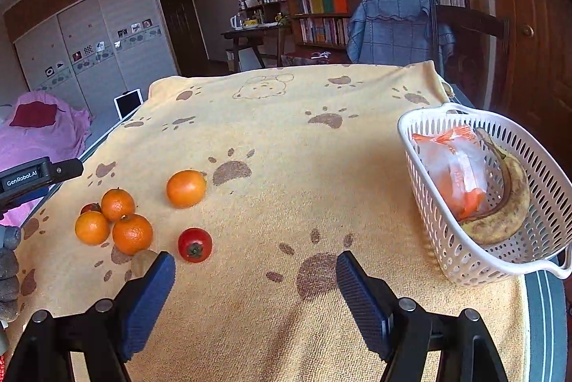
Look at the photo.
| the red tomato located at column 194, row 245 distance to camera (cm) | 18.7 |
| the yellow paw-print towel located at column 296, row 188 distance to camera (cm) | 23.8 |
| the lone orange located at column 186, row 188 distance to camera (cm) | 23.4 |
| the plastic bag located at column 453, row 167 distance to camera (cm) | 14.6 |
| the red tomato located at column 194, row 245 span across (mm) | 28 |
